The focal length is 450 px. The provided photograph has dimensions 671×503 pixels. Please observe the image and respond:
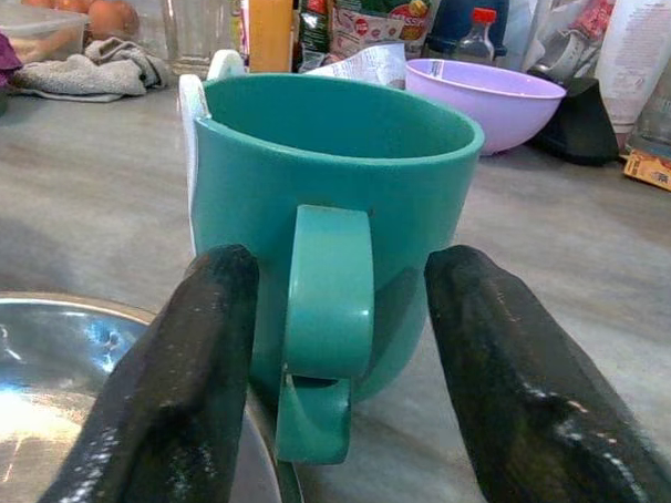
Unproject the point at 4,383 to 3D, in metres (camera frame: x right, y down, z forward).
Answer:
(-0.099, 0.039, 0.133)

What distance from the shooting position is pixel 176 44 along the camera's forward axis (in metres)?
0.545

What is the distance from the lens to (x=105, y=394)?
6.1 cm

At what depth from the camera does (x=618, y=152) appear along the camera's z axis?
0.409 metres

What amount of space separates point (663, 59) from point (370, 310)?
0.468 m

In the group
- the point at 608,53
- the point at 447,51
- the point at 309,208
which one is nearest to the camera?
the point at 309,208

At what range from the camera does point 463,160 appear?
0.375ft

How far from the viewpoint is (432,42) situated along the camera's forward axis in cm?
48.1

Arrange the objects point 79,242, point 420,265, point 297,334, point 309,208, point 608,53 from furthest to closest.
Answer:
point 608,53 > point 79,242 > point 420,265 > point 309,208 > point 297,334

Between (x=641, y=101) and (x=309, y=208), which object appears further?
(x=641, y=101)

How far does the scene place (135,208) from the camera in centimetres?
26.2

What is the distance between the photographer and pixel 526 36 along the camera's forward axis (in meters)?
0.459

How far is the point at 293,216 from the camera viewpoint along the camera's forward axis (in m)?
0.104

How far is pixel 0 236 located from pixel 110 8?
501 mm

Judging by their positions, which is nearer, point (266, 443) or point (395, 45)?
point (266, 443)

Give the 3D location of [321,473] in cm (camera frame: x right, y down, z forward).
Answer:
(-0.4, 6.5, 13.2)

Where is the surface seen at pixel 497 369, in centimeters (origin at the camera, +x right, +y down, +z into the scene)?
(2.3, 1.7, 6.4)

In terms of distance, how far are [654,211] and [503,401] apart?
0.355 metres

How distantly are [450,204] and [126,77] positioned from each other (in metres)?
0.428

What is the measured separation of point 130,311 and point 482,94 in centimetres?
30.3

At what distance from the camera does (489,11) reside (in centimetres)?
43.4

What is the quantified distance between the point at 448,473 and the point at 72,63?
486mm

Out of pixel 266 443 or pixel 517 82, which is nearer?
pixel 266 443
